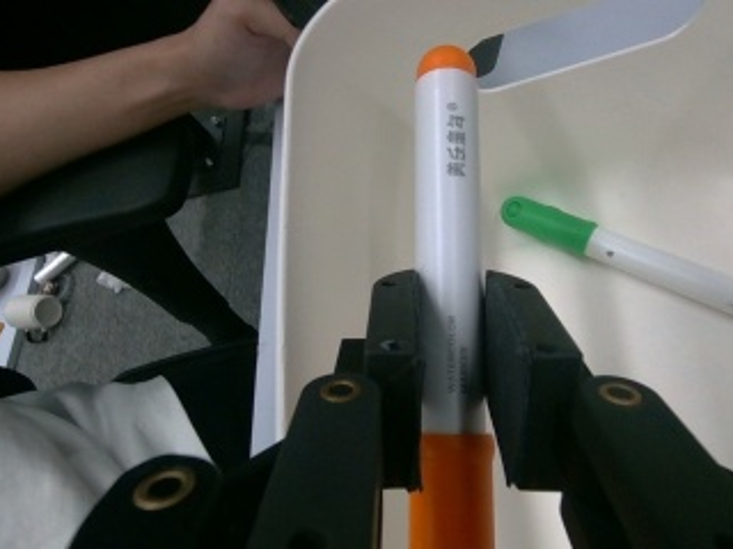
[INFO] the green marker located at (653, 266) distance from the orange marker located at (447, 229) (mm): 158
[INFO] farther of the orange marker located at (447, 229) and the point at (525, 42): point at (525, 42)
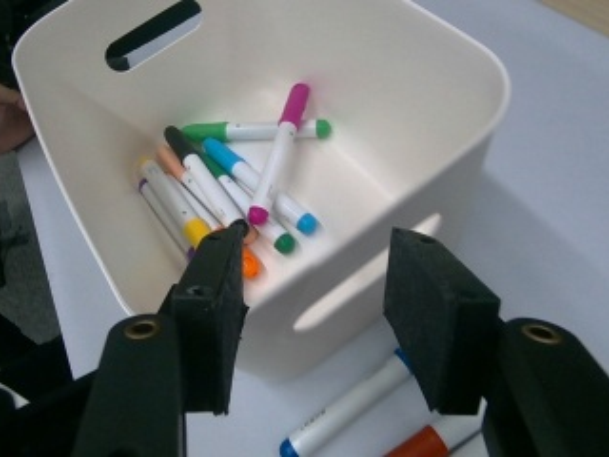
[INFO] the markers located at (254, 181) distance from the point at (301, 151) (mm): 51
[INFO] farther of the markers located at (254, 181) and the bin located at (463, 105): markers
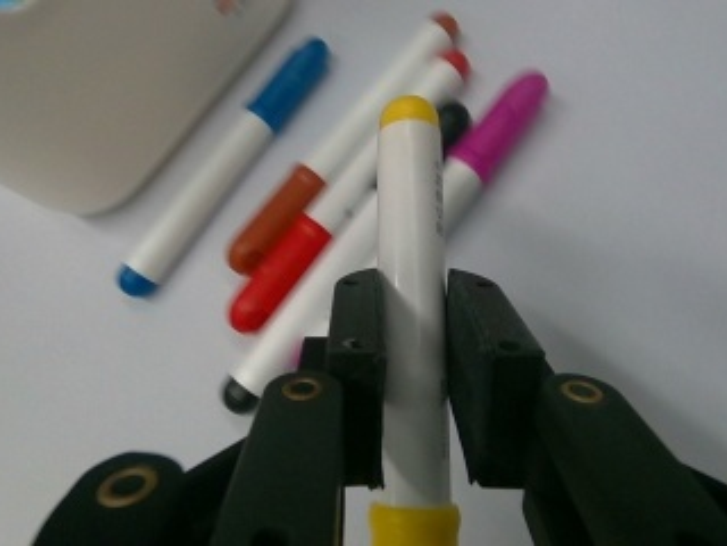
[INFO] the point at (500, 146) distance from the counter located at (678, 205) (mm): 61
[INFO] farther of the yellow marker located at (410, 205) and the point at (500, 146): point at (500, 146)
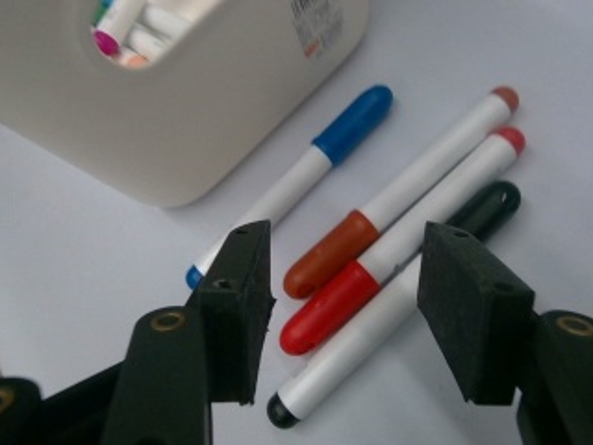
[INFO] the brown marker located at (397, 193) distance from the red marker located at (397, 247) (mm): 25
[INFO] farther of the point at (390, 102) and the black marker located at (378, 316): point at (390, 102)
